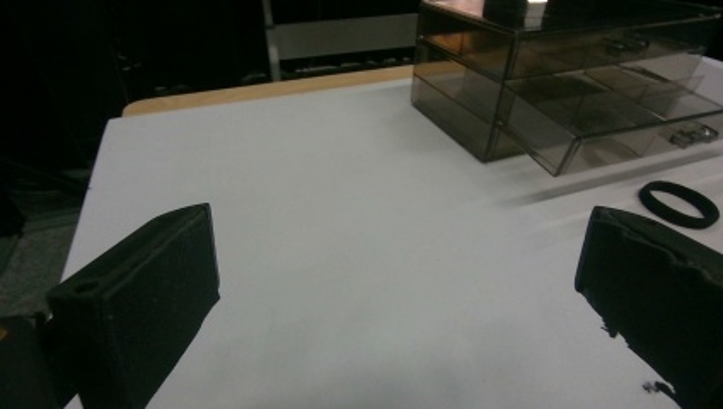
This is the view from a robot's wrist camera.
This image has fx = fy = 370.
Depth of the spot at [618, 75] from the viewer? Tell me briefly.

Roughly 0.319 metres from the viewpoint.

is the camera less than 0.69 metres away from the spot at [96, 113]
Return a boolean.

False

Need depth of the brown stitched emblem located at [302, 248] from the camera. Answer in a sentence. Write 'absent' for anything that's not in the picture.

absent

